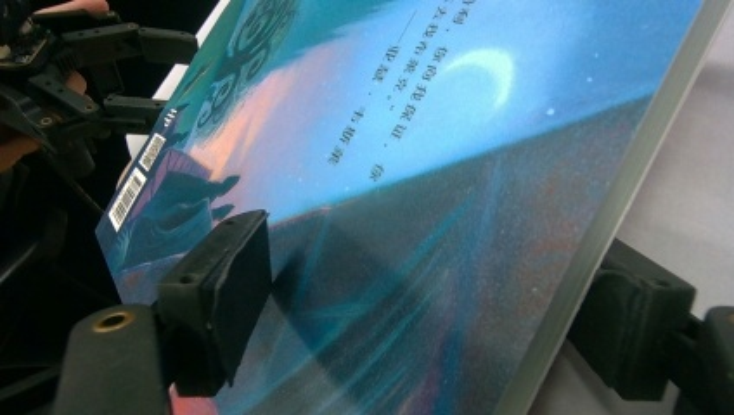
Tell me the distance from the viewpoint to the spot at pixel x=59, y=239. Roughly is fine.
32 cm
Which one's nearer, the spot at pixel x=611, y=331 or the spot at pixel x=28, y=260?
the spot at pixel x=611, y=331
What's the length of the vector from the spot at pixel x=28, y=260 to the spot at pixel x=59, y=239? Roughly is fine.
3 cm
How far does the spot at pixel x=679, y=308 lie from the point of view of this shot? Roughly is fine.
6 cm
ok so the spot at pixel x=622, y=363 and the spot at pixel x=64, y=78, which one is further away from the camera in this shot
the spot at pixel x=64, y=78
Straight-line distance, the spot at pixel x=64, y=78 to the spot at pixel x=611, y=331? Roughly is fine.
33 cm
